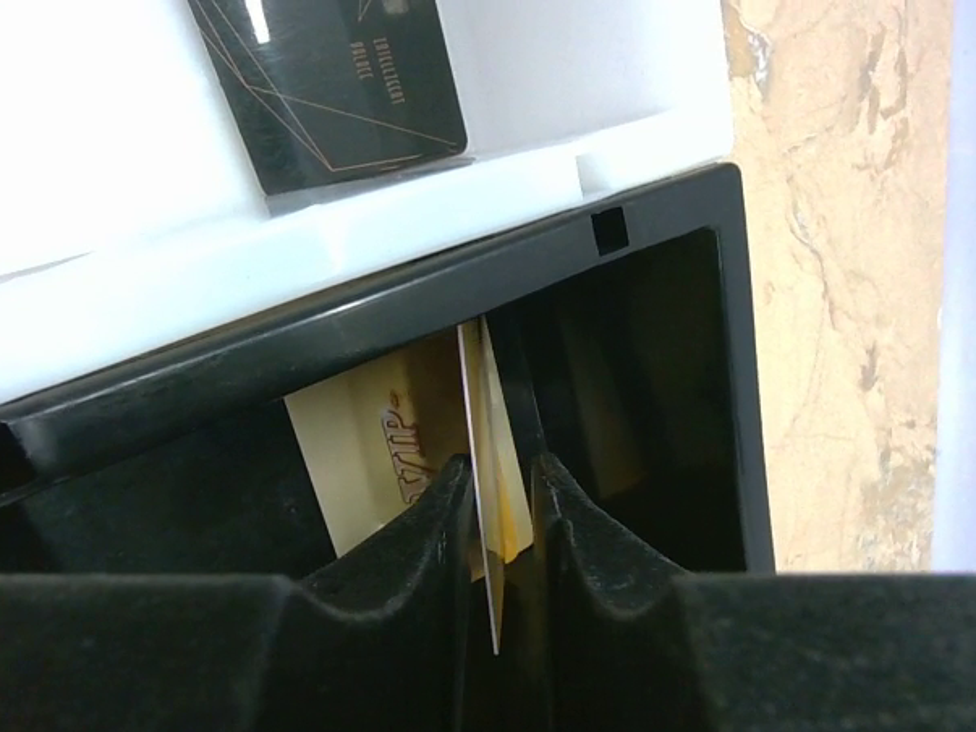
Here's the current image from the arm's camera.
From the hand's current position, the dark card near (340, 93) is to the left.
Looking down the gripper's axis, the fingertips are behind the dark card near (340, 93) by 0.064 metres.
